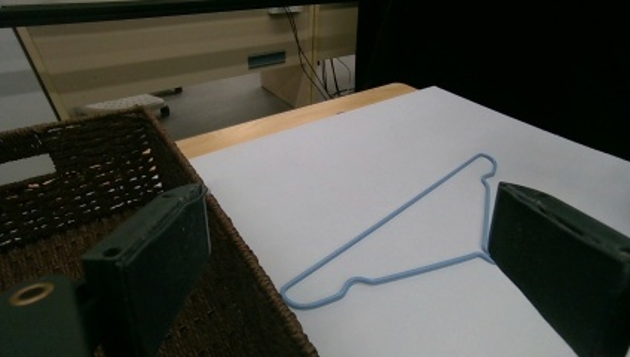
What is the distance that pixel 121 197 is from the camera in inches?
14.32

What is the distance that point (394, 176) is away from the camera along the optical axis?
1.495 feet

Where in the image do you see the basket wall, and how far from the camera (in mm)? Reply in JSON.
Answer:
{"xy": [245, 298], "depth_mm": 203}

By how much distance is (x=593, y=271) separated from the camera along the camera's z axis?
0.206ft

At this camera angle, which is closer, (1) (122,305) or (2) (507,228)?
(1) (122,305)

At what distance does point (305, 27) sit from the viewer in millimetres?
1595

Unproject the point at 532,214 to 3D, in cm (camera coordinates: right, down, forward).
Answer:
(5.2, 0.9, 7.7)

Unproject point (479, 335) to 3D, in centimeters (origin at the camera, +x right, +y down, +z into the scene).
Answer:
(14.1, 13.5, 27.5)

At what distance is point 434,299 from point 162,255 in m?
0.289

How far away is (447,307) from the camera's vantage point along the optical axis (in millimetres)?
295

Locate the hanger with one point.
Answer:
[394,238]

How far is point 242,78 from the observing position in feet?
7.559

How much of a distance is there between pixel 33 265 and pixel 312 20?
5.179 feet

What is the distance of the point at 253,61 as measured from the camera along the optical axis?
154.1cm

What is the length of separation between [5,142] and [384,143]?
0.457m

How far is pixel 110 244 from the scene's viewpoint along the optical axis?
2.50 inches

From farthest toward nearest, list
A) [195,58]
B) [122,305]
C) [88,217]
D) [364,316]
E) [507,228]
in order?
1. [195,58]
2. [88,217]
3. [364,316]
4. [507,228]
5. [122,305]

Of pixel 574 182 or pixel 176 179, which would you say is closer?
pixel 176 179

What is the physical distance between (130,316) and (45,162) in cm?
152.8
